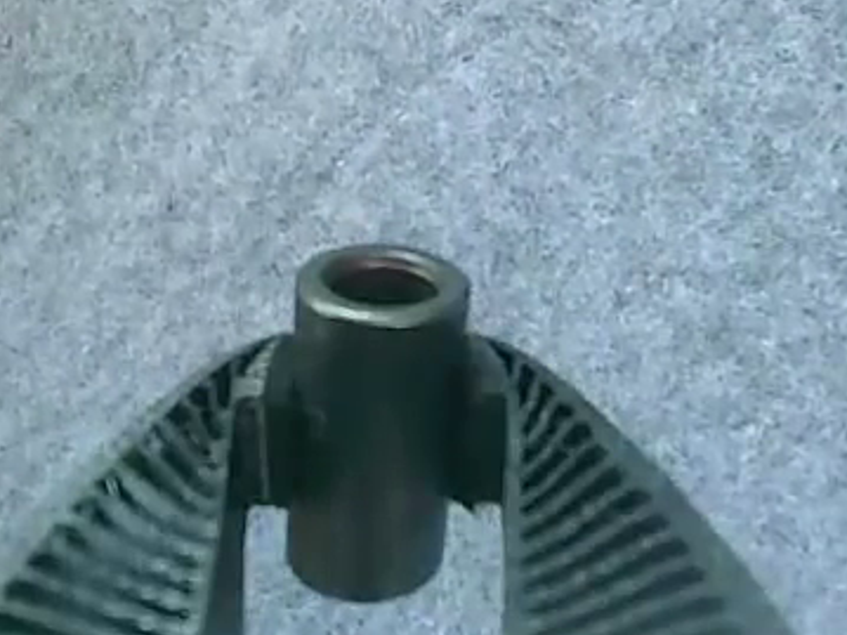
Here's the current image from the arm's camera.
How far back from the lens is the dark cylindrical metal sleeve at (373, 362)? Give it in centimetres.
11 cm
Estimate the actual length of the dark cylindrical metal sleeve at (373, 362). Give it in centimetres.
4 cm
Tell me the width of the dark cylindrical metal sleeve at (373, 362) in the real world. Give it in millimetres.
16 mm
